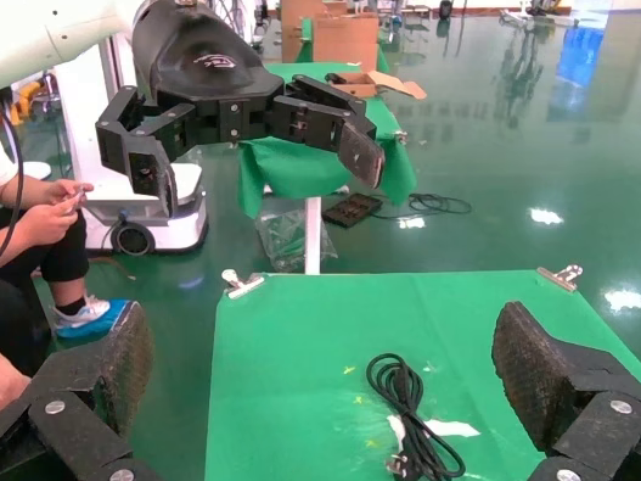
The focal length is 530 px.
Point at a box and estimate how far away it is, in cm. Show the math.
Pixel: (344, 33)
Opposite edges: (314, 42), (377, 42)
Size in the image = 377 - 314 = 63 px
Physical size ≈ 34.8 cm
Depth = focal length × physical size / size in the image = 530 × 34.8 / 63 = 292.8 cm
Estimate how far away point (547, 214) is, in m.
2.442
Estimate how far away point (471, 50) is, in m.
4.883
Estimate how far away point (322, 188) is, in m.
1.683
